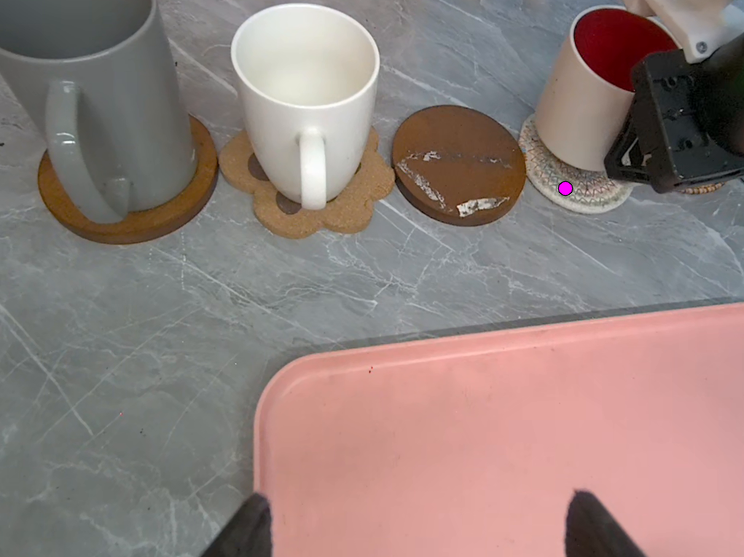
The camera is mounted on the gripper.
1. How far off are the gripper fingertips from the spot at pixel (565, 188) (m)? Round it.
About 0.34 metres from the spot at pixel (565, 188).
